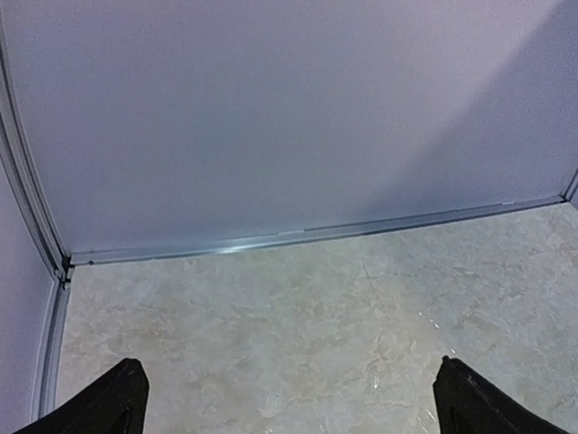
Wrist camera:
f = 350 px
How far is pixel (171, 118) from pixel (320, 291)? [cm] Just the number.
29.7
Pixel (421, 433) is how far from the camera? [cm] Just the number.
31.3
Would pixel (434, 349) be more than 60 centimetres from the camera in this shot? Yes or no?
no
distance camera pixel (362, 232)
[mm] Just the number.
576
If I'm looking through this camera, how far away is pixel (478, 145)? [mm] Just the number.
565
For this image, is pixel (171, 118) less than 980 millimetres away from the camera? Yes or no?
yes
